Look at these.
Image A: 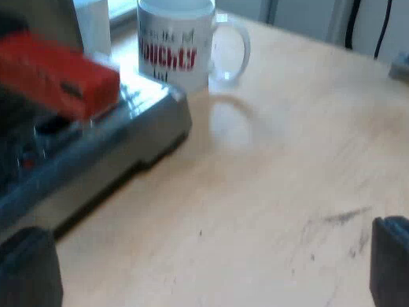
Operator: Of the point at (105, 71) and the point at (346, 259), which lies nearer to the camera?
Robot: point at (105, 71)
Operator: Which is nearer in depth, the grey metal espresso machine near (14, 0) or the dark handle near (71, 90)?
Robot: dark handle
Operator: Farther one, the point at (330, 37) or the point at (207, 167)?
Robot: point at (330, 37)
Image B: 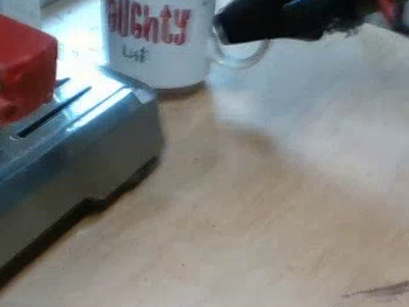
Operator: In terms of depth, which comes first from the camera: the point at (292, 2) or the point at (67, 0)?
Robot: point at (292, 2)
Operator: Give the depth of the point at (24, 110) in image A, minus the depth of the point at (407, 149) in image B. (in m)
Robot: -0.118
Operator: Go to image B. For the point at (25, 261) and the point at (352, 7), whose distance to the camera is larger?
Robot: point at (352, 7)
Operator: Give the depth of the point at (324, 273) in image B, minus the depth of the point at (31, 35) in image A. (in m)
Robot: 0.204
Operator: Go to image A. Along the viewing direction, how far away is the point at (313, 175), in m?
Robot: 0.435
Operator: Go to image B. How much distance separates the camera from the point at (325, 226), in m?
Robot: 0.425
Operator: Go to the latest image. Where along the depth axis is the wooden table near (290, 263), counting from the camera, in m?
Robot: 0.394
